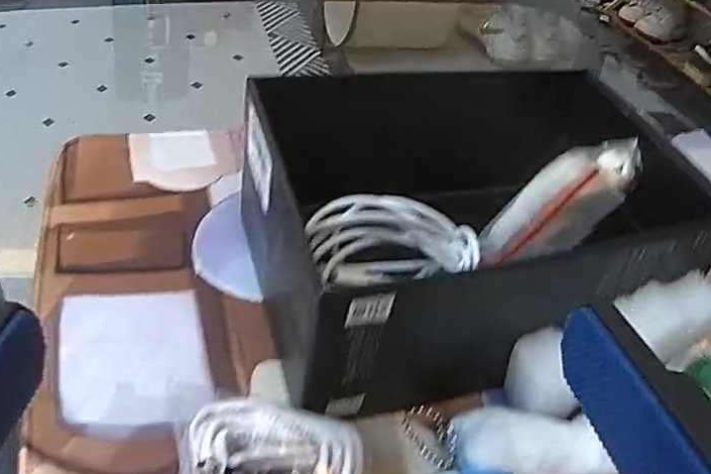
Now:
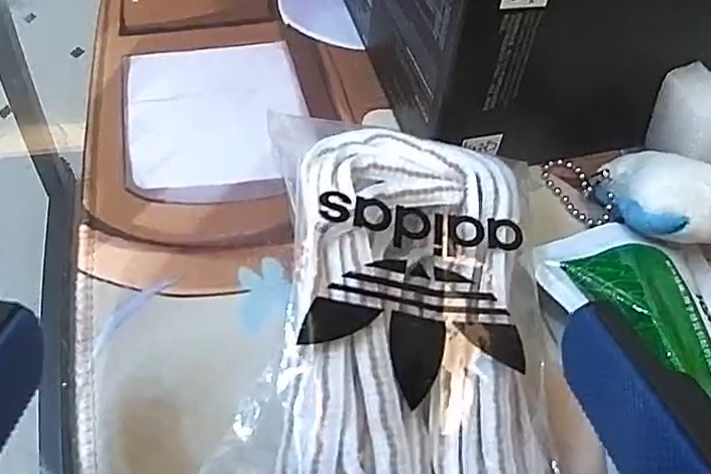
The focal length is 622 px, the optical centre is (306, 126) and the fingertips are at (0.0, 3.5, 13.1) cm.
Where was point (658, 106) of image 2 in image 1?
[510, 363]
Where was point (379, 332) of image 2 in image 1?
out of view
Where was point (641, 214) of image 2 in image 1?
[472, 469]
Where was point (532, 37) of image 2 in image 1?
[380, 336]
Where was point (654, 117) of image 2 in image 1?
[508, 371]
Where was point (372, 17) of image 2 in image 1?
[270, 271]
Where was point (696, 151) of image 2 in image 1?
[537, 406]
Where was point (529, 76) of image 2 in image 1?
[386, 351]
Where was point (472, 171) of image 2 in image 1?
[325, 441]
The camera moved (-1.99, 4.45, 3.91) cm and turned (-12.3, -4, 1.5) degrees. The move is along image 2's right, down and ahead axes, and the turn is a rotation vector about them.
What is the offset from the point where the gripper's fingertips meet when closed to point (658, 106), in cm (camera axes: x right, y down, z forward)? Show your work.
In image 1: (510, 363)
Lens distortion: too large to triangulate
Estimated depth ≈ 16.9 cm
Right of the camera ≈ 10.8 cm
Down from the camera ≈ -0.6 cm
Offset = (right, down, depth) − fingertips = (10.8, -0.6, 16.9) − (0.0, 3.5, 13.1) = (10.8, -4.1, 3.8) cm
Between the fingers? no
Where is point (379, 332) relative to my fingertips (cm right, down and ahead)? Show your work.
In image 1: out of view, so can't triangulate
Estimated depth ≈ 11.3 cm
Right of the camera ≈ 1.4 cm
Down from the camera ≈ 3.9 cm
Offset = (right, down, depth) − fingertips = (1.4, 3.9, 11.3) − (0.0, 3.5, 13.1) = (1.4, 0.4, -1.8) cm
Between the fingers? yes
